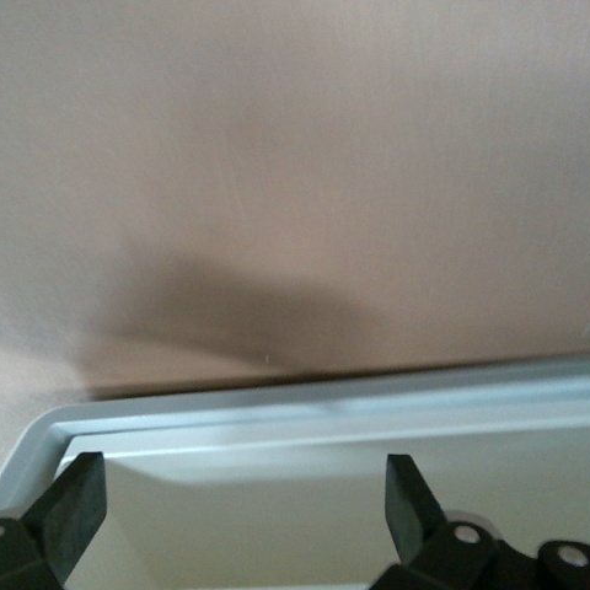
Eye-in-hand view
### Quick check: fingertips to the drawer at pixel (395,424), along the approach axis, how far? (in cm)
roughly 2.9 cm

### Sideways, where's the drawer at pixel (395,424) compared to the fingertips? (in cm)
right 5.9 cm

